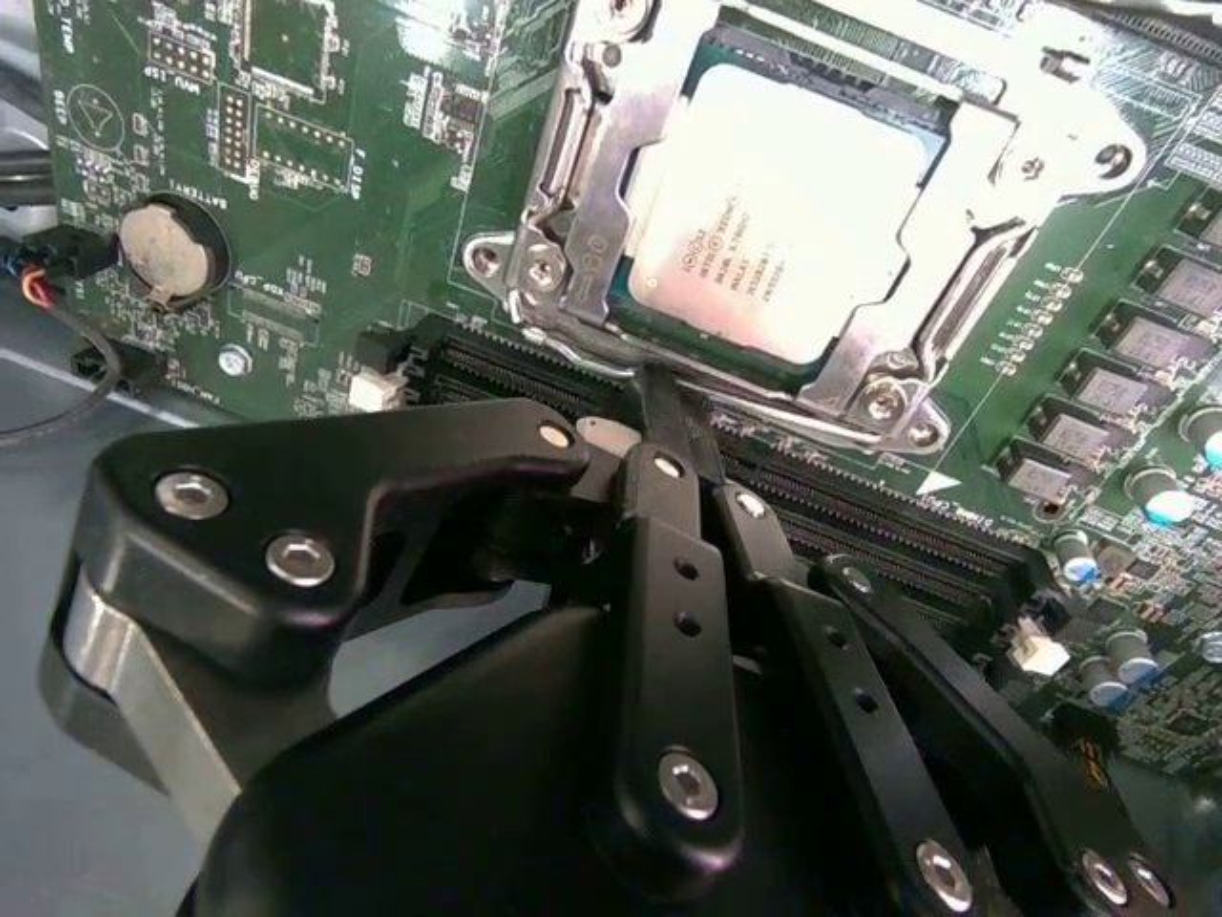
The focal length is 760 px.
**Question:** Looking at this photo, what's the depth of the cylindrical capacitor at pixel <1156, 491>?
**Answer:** Around 0.143 m.

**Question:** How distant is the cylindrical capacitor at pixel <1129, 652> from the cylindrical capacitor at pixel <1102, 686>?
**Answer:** roughly 0.010 m

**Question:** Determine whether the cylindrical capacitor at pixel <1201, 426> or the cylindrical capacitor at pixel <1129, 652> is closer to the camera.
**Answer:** The cylindrical capacitor at pixel <1201, 426> is nearer.

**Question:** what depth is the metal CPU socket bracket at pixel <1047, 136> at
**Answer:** It's about 0.119 m away.

